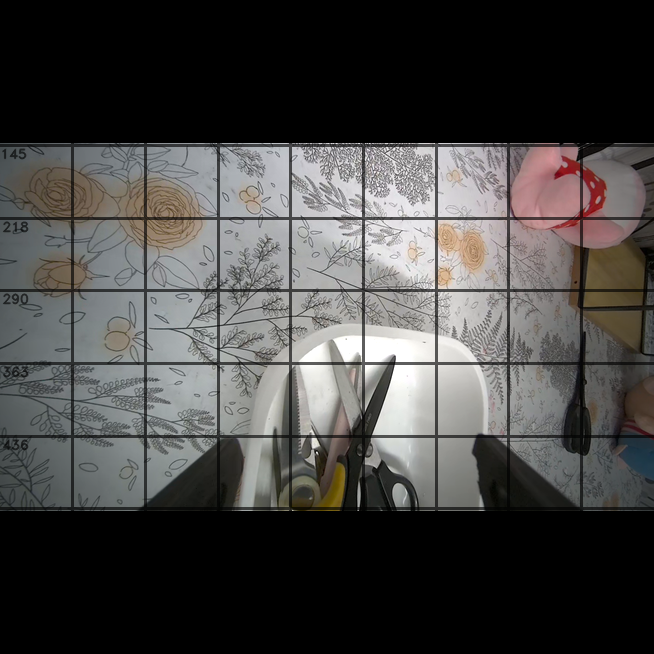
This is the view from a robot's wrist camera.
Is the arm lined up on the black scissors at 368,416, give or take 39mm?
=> No
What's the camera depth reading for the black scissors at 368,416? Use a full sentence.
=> The camera depth at the black scissors at 368,416 is 189mm.
